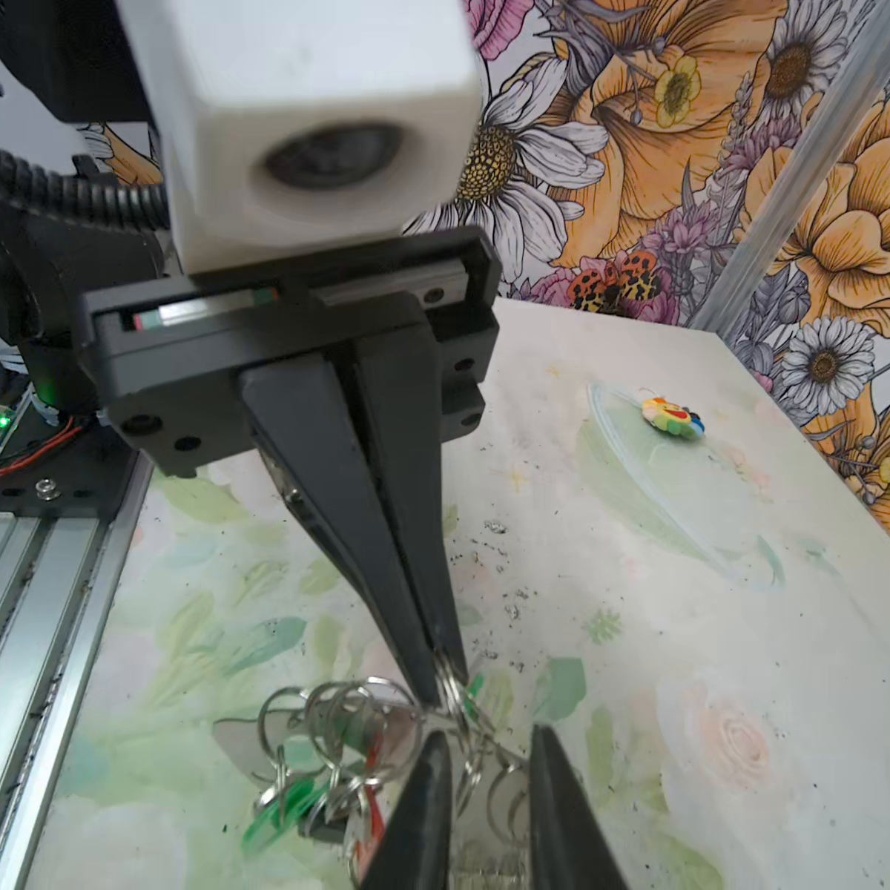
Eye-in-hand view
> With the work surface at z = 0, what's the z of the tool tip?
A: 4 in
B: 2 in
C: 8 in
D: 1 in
C
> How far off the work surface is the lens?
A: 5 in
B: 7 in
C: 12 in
C
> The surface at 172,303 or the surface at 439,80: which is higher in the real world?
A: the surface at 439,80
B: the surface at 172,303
A
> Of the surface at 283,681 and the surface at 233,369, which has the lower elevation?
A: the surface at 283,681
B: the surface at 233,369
A
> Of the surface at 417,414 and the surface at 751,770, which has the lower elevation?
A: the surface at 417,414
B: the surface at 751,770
B
